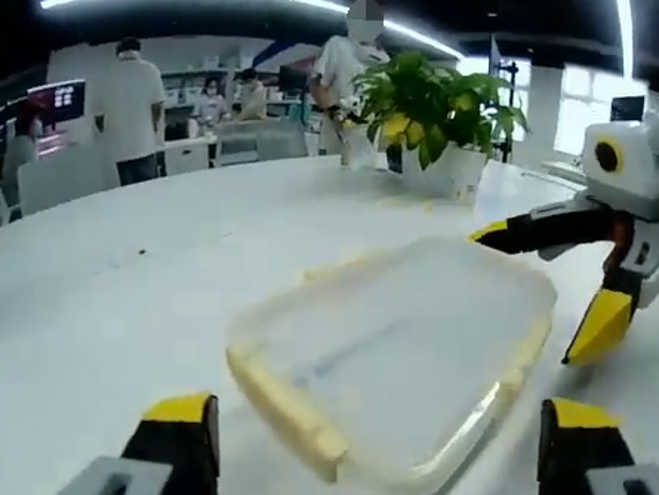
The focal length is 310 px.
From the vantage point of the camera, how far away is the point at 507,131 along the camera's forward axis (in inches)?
21.97

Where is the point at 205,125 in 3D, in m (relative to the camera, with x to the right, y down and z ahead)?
(-1.658, -1.554, 3.614)

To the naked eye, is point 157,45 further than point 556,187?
Yes

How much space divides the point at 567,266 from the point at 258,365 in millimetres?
416

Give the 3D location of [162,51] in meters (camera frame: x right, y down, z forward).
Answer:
(-2.774, -3.012, 3.670)

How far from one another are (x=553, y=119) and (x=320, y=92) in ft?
16.423

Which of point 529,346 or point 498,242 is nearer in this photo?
point 529,346

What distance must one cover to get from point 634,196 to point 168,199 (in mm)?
741

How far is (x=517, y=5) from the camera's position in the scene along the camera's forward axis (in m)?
2.797

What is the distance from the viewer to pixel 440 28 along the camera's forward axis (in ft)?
13.678

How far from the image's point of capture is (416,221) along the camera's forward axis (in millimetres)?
477

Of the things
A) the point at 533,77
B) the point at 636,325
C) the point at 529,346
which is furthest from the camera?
the point at 533,77

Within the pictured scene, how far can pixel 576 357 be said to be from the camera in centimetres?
10.4

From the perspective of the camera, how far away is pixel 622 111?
1.675 meters

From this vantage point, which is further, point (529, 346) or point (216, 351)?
point (216, 351)

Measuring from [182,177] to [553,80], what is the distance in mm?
5983

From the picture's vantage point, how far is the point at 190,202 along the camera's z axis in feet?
1.907

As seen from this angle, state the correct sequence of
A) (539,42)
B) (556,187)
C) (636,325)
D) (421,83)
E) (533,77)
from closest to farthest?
(636,325) → (421,83) → (556,187) → (539,42) → (533,77)

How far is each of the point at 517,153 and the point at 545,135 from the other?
67.7 centimetres

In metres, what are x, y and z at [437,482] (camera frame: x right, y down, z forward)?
(0.031, 0.076, 0.075)

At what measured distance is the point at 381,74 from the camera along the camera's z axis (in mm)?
617

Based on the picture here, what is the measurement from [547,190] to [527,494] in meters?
1.022

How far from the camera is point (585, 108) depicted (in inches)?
142.03
